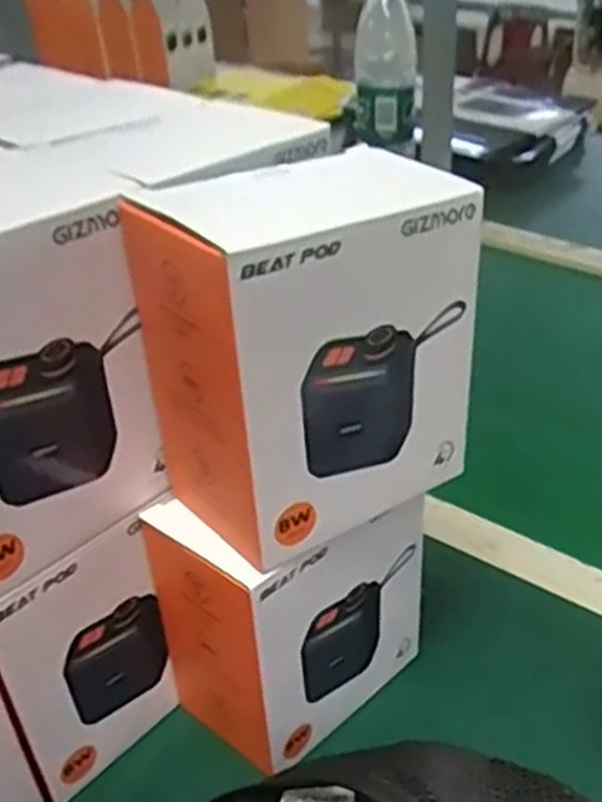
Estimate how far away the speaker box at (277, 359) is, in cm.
29.1
